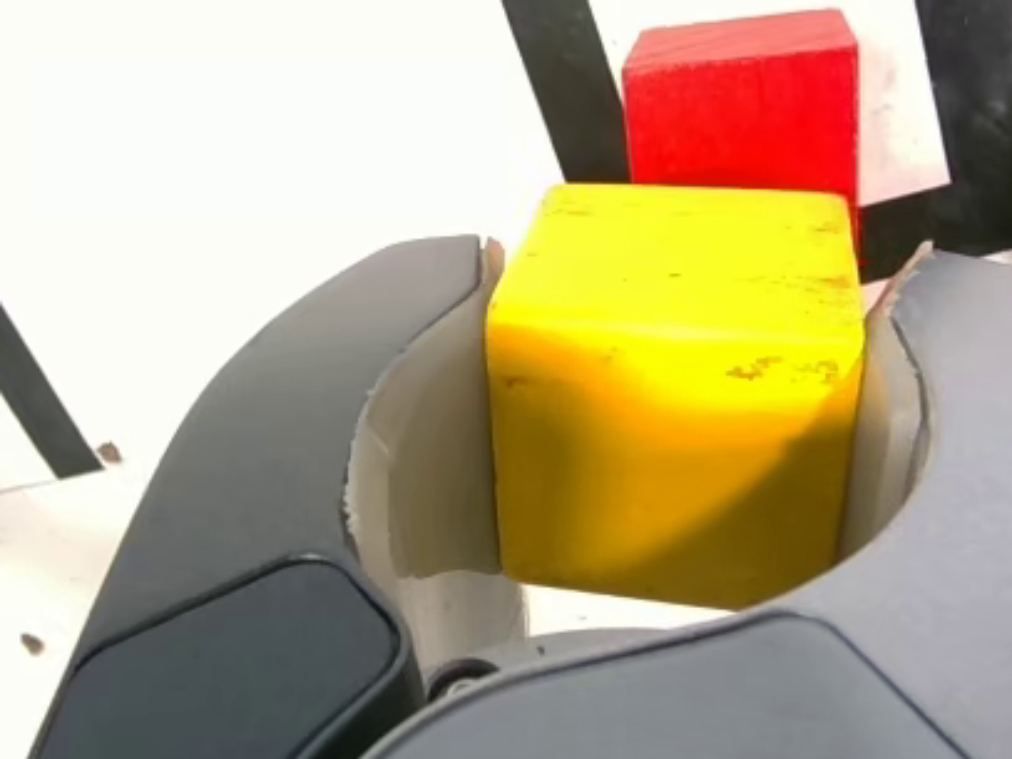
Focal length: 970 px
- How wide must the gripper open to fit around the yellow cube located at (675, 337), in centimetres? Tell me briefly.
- Around 3.8 centimeters, I'd say.
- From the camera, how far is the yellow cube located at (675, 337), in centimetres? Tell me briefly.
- Roughly 9.8 centimeters.
